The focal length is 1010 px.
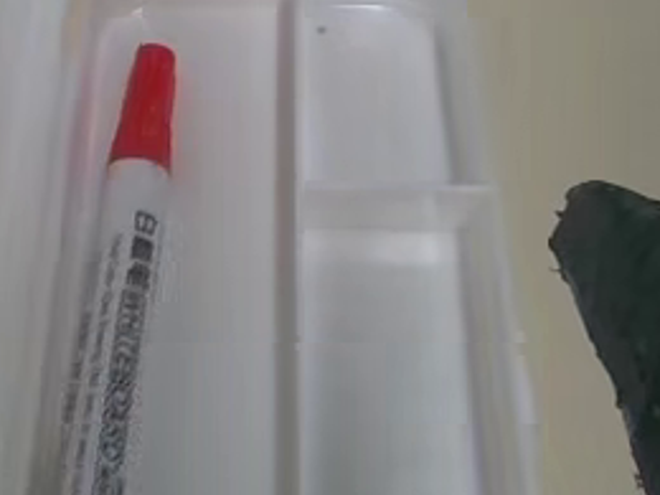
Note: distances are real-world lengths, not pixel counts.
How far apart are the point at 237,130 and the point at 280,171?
13 mm

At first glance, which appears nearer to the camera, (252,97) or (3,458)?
(3,458)

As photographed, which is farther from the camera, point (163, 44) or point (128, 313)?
point (163, 44)

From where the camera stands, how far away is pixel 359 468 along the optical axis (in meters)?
0.19

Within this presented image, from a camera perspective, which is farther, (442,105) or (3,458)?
(442,105)

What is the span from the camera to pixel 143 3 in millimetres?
227

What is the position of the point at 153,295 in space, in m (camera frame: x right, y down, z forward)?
(-0.034, 0.009, 0.192)

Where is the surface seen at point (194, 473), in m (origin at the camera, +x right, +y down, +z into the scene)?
(-0.025, 0.041, 0.184)

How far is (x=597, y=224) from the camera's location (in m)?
0.10

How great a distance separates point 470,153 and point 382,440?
0.06 metres

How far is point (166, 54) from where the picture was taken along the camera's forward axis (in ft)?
0.71

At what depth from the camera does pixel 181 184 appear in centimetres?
20.7

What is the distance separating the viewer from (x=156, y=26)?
224mm

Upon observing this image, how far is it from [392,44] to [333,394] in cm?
8.1

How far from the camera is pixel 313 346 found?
19.6 cm

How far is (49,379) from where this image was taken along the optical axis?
18.6 cm

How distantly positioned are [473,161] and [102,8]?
0.294 ft

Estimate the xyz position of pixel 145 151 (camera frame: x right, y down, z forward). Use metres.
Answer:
(-0.038, -0.020, 0.201)

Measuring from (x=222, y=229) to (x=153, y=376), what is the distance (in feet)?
0.11

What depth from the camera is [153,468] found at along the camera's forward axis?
183 mm

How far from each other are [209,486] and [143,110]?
77 mm
